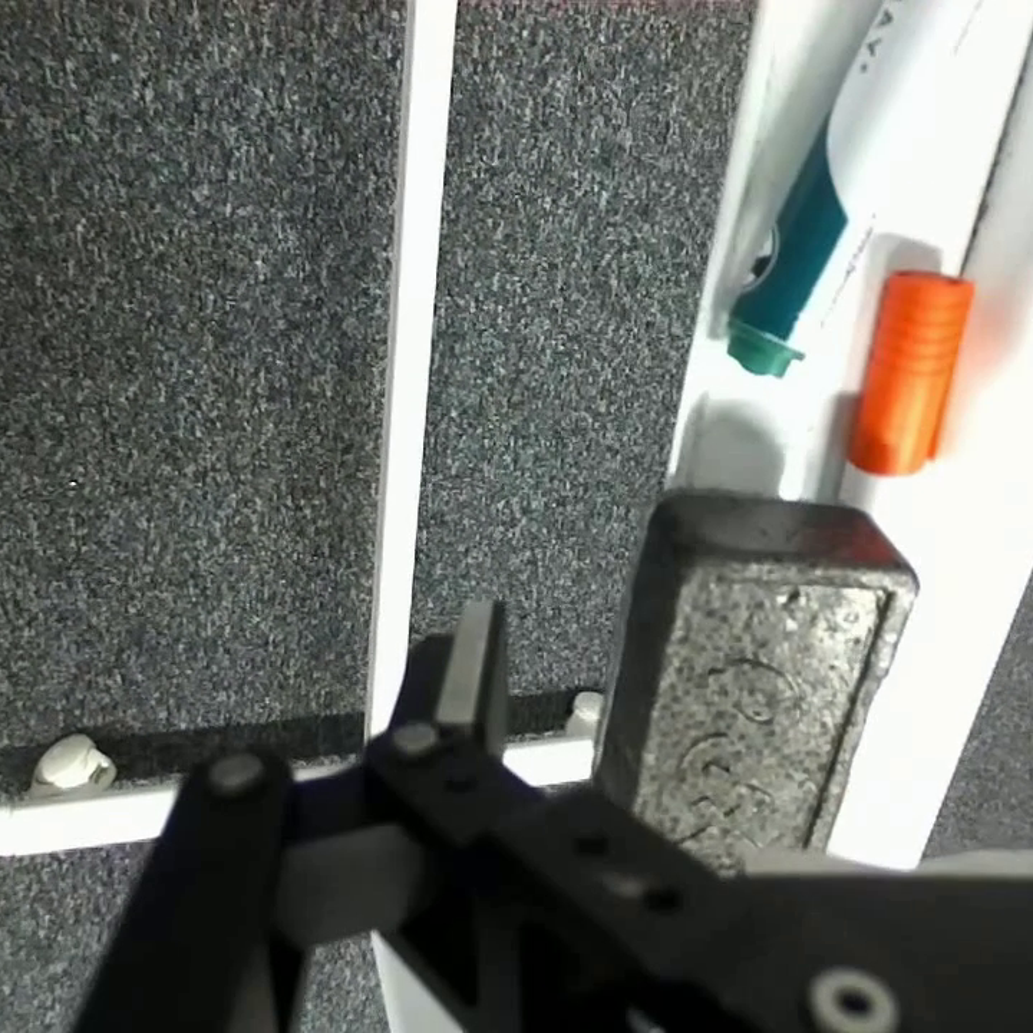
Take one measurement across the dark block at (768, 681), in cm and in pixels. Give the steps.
Physical span ~ 5.3 cm
Opposite edges: (623, 629), (863, 716)
Span in the image = sqrt((863 - 623)**2 + (716 - 629)**2) = 255 px
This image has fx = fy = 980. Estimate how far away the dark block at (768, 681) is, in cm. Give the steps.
Distance = focal length * physical span / span in the image = 980 * 5.3 / 255 = 20.4 cm
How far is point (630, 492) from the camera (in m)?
1.17
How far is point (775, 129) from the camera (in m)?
0.18
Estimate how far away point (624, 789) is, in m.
0.21
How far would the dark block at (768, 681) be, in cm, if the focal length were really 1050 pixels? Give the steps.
Distance = focal length * physical span / span in the image = 1050 * 5.3 / 255 = 21.8 cm
